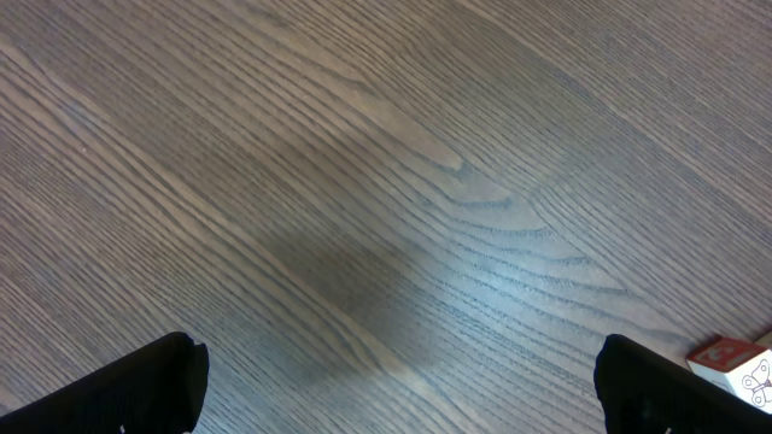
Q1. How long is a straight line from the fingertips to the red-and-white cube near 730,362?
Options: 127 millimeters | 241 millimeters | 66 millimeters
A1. 241 millimeters

